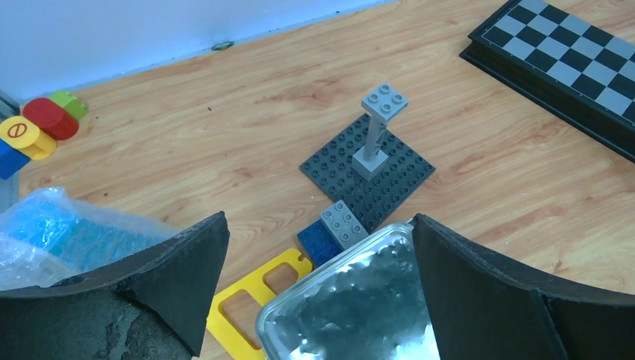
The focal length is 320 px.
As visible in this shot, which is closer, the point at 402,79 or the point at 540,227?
the point at 540,227

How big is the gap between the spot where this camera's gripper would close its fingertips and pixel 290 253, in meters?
0.23

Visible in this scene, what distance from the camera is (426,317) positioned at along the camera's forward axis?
11.81 inches

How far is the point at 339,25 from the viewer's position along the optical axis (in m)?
0.56

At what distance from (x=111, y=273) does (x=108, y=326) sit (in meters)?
0.02

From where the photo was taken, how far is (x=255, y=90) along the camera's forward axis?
1.632 feet

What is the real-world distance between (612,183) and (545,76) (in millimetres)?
167

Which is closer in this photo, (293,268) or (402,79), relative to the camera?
(293,268)

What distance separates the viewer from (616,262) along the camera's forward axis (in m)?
0.38

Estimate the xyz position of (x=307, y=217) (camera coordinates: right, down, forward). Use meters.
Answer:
(-0.020, 0.042, 0.405)

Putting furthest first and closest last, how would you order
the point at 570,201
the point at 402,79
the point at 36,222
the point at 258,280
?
1. the point at 402,79
2. the point at 570,201
3. the point at 258,280
4. the point at 36,222

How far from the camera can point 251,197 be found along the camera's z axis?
418 millimetres

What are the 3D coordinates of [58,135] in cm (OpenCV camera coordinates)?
(-37.2, -6.7, 45.0)

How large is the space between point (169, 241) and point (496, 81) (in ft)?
1.76

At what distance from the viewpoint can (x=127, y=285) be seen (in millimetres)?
72

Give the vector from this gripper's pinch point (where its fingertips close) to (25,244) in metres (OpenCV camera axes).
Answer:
(-0.170, 0.018, 0.035)

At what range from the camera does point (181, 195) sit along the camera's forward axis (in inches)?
16.57

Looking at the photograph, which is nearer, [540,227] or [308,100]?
[540,227]

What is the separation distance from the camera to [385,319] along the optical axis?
30.0 centimetres

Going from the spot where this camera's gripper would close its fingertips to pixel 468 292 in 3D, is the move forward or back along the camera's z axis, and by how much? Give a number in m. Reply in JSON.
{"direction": "back", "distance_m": 0.055}

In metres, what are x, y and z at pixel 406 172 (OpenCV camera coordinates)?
(0.109, -0.013, 0.422)

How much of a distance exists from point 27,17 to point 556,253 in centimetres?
72.5

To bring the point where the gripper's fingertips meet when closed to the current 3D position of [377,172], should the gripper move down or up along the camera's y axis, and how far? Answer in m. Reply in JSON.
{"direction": "up", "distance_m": 0.031}

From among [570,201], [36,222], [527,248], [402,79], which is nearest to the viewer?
[36,222]

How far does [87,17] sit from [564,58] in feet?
2.23

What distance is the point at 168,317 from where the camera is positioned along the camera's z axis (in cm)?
9.1

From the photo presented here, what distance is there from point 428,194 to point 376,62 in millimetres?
238
